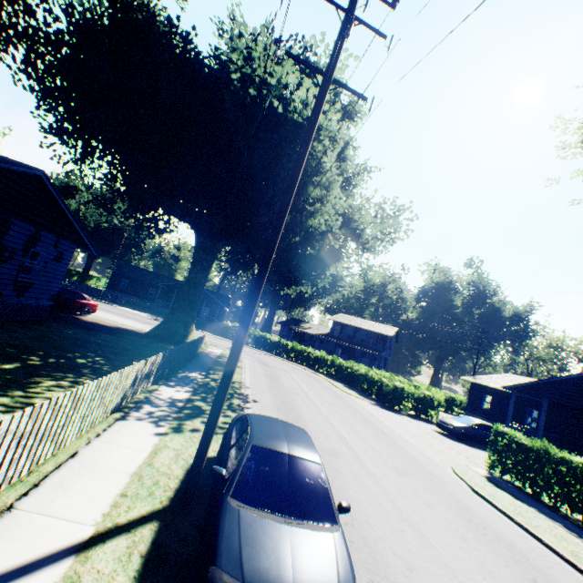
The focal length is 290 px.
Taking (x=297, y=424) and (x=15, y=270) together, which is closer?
(x=297, y=424)

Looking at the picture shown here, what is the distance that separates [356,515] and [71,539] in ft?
18.0

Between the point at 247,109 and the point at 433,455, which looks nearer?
the point at 433,455

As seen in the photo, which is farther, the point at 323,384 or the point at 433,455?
the point at 323,384

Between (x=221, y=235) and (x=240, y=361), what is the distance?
392 inches

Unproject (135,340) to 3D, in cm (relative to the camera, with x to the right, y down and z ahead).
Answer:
(-1002, 313, 1870)

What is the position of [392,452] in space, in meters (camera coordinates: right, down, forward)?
(4.20, 6.71, 12.17)

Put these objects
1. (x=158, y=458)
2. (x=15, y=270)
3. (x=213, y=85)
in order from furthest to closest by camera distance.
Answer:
(x=213, y=85), (x=15, y=270), (x=158, y=458)

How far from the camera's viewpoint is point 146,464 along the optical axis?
5828 mm

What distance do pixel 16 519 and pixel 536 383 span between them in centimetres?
2809

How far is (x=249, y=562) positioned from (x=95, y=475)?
11.5ft

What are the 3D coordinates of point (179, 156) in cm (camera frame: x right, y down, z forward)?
(-682, -827, 1781)

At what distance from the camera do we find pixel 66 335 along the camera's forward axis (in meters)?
14.3

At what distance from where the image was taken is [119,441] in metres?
6.36

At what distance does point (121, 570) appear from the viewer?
354cm

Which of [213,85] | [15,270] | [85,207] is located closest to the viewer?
[15,270]

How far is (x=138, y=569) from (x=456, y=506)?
30.3 ft

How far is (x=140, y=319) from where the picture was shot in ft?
102

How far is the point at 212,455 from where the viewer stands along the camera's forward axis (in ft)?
23.1

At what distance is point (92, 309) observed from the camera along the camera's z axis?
71.4ft

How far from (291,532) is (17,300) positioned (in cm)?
1649

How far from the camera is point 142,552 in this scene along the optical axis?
3.87 m

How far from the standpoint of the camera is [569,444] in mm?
22906
